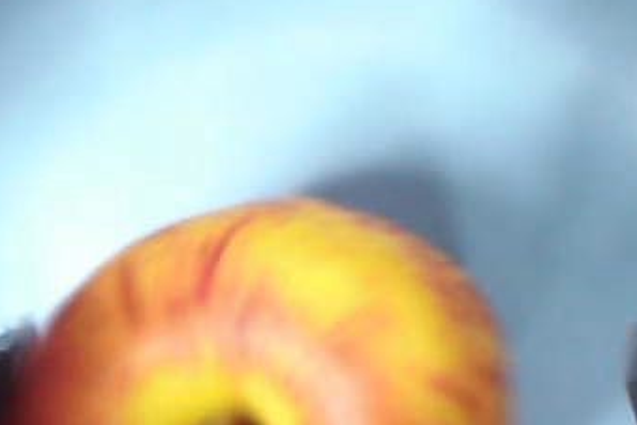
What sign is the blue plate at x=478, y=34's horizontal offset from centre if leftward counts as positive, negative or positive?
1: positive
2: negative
2: negative
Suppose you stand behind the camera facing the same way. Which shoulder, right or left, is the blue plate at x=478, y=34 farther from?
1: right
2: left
2: left
